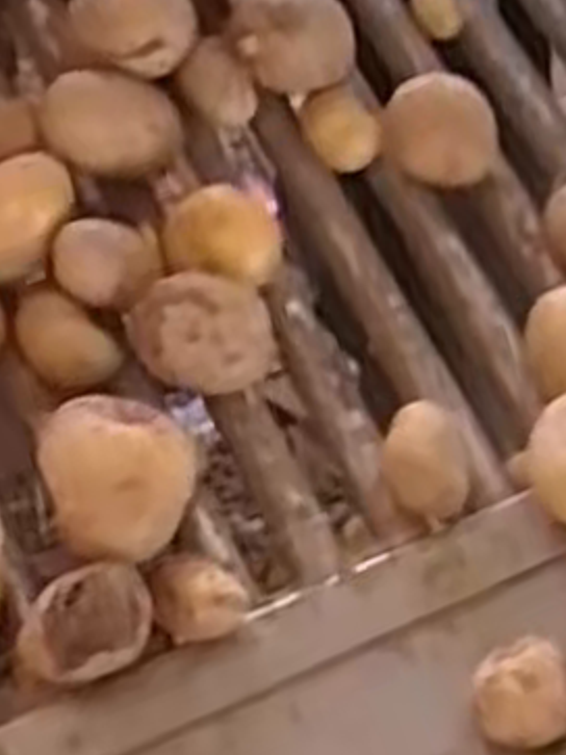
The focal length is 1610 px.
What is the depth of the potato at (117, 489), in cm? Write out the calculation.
Opposite edges: (117, 396), (117, 560)
Actual size ~ 5.2 cm
Size in pixels = 560 - 396 = 164 px
Distance = focal length * actual size / size in pixels = 1610 * 5.2 / 164 = 51.0 cm
